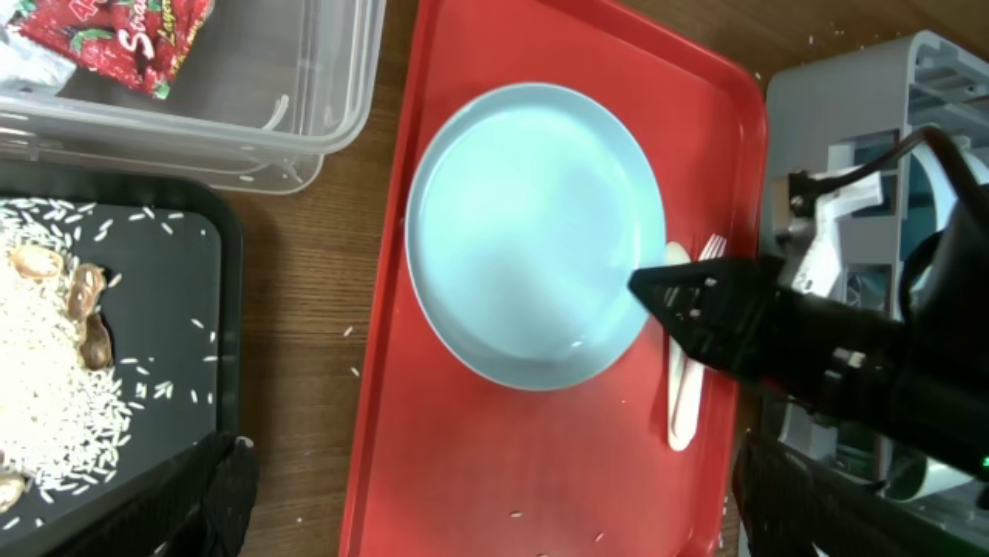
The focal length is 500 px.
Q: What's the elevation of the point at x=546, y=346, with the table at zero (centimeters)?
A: 0.0cm.
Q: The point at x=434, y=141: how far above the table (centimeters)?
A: 1.6cm.
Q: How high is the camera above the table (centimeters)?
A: 28.0cm.
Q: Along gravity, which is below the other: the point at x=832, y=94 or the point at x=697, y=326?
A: The point at x=832, y=94.
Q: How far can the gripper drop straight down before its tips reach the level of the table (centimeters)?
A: 19.6cm.
